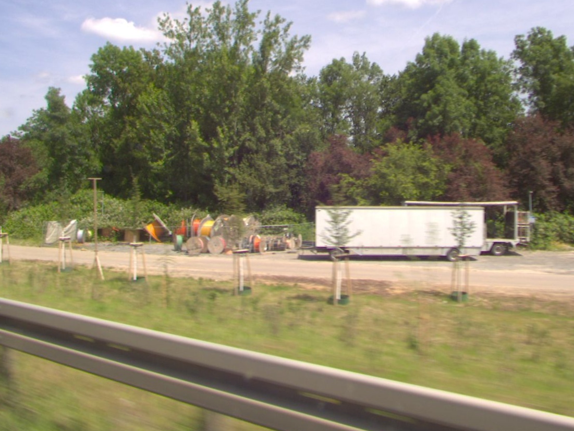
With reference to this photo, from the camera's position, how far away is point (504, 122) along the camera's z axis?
54.3m

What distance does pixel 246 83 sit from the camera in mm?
44189

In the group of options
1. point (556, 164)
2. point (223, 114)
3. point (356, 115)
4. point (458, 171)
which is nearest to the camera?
point (458, 171)

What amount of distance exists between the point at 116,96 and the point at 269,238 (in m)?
35.0

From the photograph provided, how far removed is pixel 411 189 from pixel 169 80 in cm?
2546

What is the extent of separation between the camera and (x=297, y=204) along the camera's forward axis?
5448 centimetres

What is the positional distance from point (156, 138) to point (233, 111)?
7338 mm

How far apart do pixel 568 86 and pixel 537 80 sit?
1009 cm

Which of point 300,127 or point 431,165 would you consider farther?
point 300,127

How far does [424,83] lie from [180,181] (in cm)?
2469

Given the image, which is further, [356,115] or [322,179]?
[356,115]

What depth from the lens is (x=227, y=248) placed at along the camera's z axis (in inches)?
1413

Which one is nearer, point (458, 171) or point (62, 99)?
point (458, 171)

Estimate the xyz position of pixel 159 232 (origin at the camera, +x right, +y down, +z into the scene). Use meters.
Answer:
(-10.72, 1.34, 44.52)

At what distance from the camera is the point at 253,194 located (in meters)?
45.3

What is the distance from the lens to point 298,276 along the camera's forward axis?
27.0m

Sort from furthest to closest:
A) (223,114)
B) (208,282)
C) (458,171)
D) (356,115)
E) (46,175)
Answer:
(356,115), (46,175), (223,114), (458,171), (208,282)

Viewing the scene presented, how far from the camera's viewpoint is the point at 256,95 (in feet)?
148

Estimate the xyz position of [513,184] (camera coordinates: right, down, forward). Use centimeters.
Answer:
(1765, -233, 3869)

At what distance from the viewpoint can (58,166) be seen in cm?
5338

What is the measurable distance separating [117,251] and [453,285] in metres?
25.3

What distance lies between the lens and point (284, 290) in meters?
21.8

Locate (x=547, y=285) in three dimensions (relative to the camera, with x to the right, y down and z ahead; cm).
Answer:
(1235, 321, 2359)
